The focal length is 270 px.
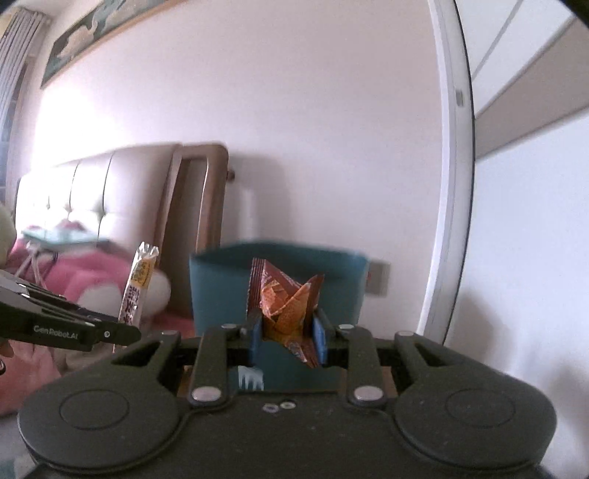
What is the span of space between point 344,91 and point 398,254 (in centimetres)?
39.4

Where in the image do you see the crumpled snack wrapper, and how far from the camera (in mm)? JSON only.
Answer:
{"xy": [285, 294], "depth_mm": 137}

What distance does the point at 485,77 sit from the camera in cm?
32.7

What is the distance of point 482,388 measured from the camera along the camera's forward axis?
5.0 cm

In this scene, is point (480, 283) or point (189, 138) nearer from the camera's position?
point (480, 283)

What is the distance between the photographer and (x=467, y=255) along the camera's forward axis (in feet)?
1.510

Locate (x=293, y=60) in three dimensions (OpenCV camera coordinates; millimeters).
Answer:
(4, -473, 568)

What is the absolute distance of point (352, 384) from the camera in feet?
0.198

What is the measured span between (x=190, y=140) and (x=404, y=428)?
78.6cm

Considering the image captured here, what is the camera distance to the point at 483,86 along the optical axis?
0.344 m

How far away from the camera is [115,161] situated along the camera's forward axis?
2.185 ft

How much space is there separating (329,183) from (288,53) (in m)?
0.363

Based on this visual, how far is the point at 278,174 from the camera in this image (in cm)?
63.0

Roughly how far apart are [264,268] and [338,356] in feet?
0.236

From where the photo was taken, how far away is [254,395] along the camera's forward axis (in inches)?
2.25

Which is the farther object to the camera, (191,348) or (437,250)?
(437,250)

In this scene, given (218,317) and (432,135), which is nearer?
(218,317)

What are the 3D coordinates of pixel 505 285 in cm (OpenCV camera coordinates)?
(28.7, 4.7, 28.5)
